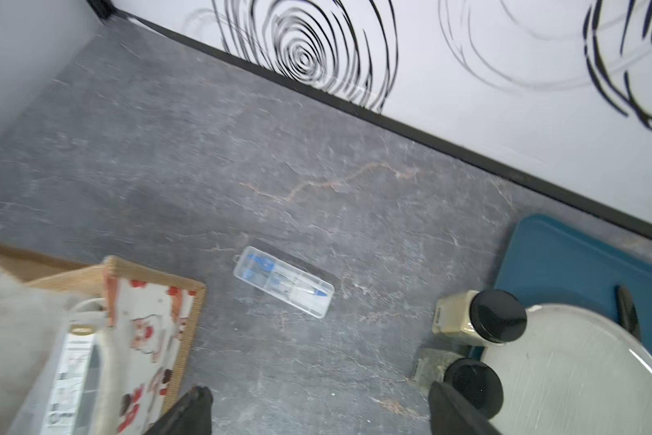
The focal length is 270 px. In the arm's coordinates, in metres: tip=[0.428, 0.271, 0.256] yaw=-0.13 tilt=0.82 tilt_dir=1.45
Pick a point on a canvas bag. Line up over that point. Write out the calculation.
Canvas bag: at (149, 321)
Going straight down, the gripper lands at: (322, 366)
Gap right in the picture ≈ -0.160 m
Gap up in the picture ≈ 0.038 m
Picture right, in the arm's axes = (cos(yaw), sin(yaw)) = (cos(-0.13), sin(-0.13)) = (0.992, -0.130)
Picture up, in the arm's axes = (-sin(yaw), cos(yaw)) = (0.130, 0.992)
Move = gap right × picture right + gap up × picture up = -0.160 × (0.992, -0.130) + 0.038 × (0.130, 0.992) = (-0.154, 0.058) m
New position = tip + move = (0.428, 0.271) + (-0.154, 0.058) = (0.274, 0.329) m
Length of the move = √((-0.154)² + 0.058²) = 0.165 m
Lined up before the move (within 0.02 m)? 0.165 ≥ 0.02, so no
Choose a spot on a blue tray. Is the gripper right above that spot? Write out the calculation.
Blue tray: at (571, 261)
Going straight down, the gripper lands at: (322, 366)
Gap right in the picture ≈ 0.314 m
Gap up in the picture ≈ 0.120 m
Picture right, in the arm's axes = (cos(yaw), sin(yaw)) = (cos(-0.13), sin(-0.13)) = (0.992, -0.130)
Picture up, in the arm's axes = (-sin(yaw), cos(yaw)) = (0.130, 0.992)
Move = gap right × picture right + gap up × picture up = 0.314 × (0.992, -0.130) + 0.120 × (0.130, 0.992) = (0.327, 0.078) m
New position = tip + move = (0.428, 0.271) + (0.327, 0.078) = (0.755, 0.349) m
Length of the move = √(0.327² + 0.078²) = 0.336 m
Lined up (within 0.02 m)? 0.336 ≥ 0.02, so no
